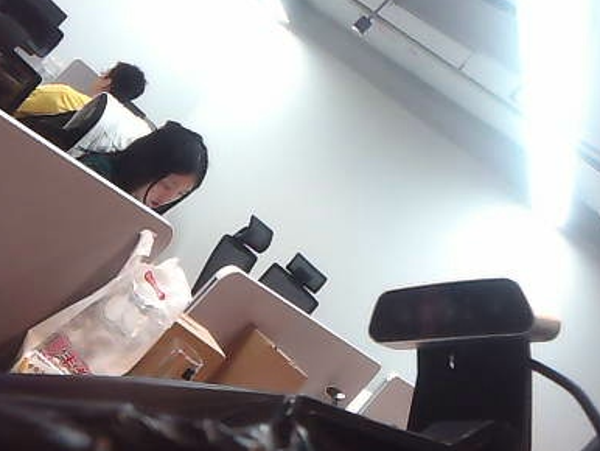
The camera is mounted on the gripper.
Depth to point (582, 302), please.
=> Maybe 4.79 meters.
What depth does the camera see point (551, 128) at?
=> Looks like 4.06 meters.
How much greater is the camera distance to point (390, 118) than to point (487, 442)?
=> Just about 5.31 meters.
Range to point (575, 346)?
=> The camera is 4.68 meters from point (575, 346).
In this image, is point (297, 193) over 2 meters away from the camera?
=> yes
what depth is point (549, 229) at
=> About 4.99 meters from the camera.
